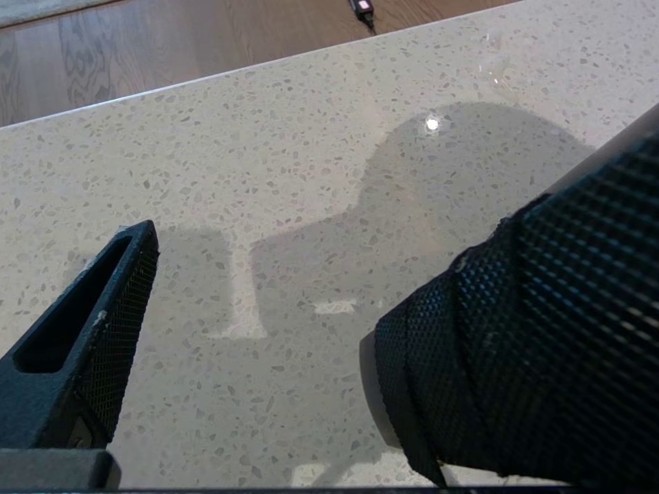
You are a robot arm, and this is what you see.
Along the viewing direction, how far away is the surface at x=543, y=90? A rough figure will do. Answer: 10 in.
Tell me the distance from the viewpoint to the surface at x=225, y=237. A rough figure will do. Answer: 8 in.
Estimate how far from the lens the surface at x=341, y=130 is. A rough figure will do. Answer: 9 in.
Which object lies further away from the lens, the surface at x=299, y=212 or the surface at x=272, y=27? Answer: The surface at x=272, y=27.
